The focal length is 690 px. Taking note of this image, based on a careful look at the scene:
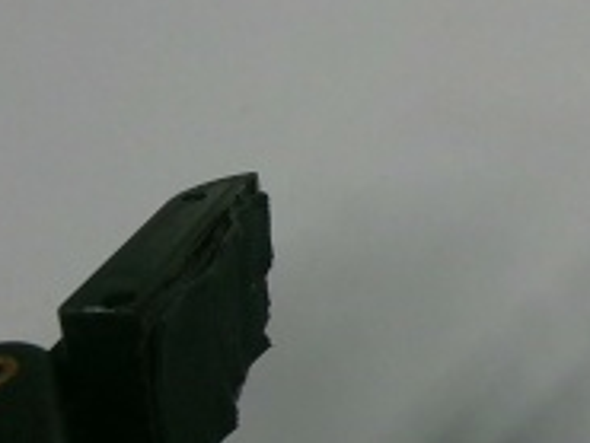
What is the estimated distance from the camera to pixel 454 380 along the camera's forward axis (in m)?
0.154

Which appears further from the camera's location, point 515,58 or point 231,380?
point 515,58

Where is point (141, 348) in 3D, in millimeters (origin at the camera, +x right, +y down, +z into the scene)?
(-14, 12, 71)

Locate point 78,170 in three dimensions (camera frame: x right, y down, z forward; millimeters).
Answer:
(-55, -14, 196)

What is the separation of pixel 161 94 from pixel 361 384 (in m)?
0.103

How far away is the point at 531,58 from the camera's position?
0.203 metres

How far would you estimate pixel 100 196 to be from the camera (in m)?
0.191

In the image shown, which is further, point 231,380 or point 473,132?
point 473,132

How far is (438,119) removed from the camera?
0.194 metres

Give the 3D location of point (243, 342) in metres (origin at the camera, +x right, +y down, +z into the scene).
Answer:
(-0.006, 0.016, 0.094)

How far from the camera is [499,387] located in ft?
0.498

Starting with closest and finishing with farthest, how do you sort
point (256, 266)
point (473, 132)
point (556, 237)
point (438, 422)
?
1. point (256, 266)
2. point (438, 422)
3. point (556, 237)
4. point (473, 132)

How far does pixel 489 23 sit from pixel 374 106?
0.168 feet

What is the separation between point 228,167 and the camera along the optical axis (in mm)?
192

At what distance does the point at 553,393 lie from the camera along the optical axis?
14.9cm

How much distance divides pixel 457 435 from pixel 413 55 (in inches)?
4.51

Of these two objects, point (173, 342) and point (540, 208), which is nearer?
point (173, 342)

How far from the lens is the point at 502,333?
0.519ft

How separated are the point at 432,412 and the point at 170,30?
14.0 centimetres

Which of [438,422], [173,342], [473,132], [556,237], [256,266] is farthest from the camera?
[473,132]

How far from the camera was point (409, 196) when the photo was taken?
0.594ft

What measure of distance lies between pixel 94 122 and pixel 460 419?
0.127 metres

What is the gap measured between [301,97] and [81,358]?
140 millimetres
